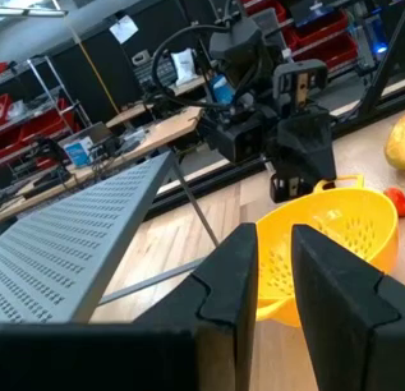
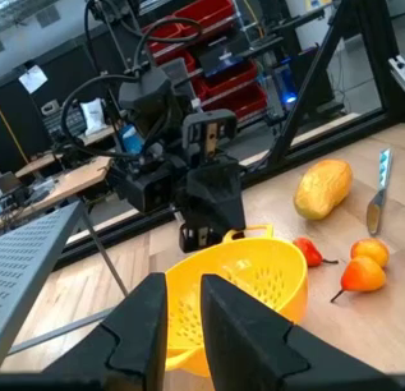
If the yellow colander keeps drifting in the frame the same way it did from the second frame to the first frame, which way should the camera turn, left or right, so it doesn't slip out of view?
Right

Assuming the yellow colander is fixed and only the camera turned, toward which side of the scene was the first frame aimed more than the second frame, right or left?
Left

